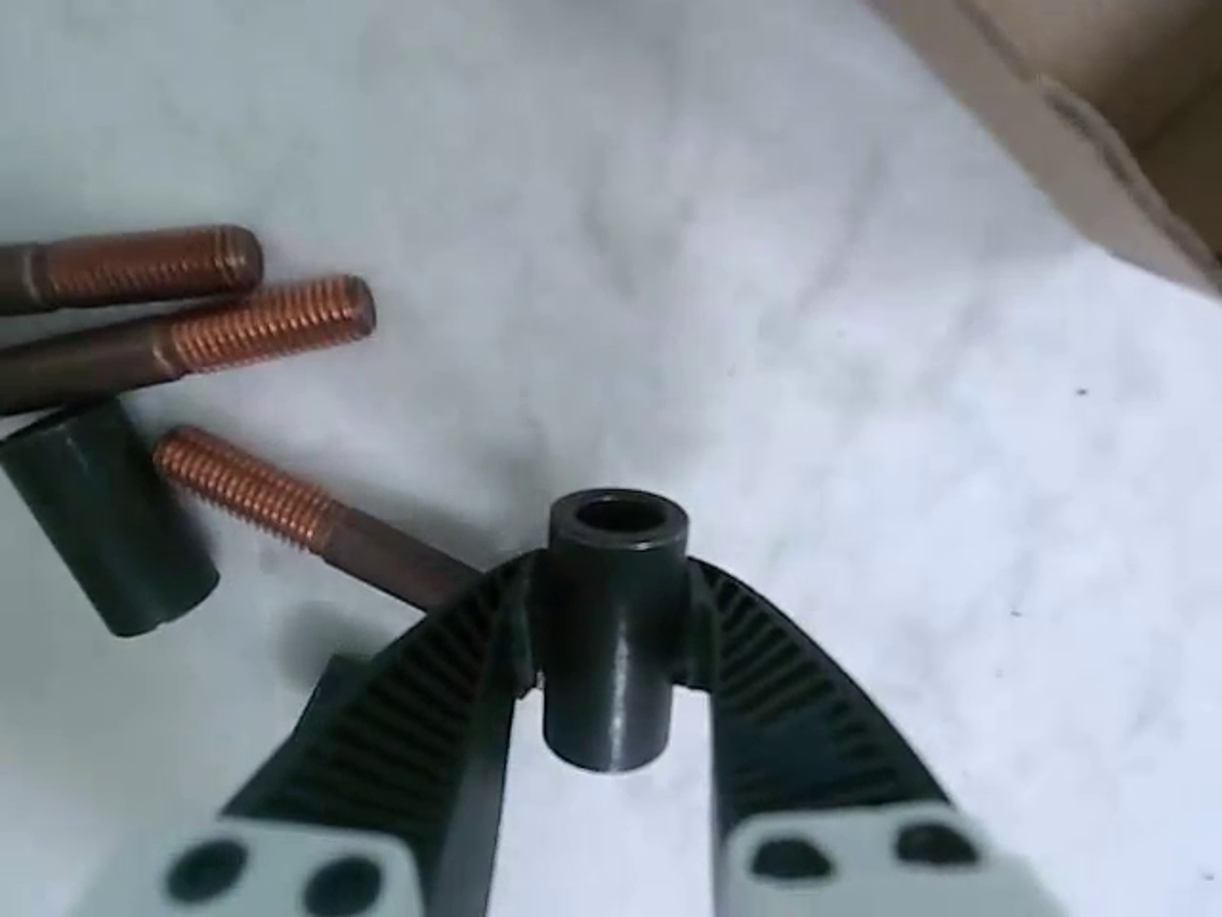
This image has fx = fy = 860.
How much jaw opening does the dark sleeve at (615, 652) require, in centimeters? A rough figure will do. Approximately 2 cm.
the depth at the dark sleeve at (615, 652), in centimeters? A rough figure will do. It's 12 cm away.
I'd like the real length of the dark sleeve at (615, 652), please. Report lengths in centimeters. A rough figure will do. I'd say 4 cm.
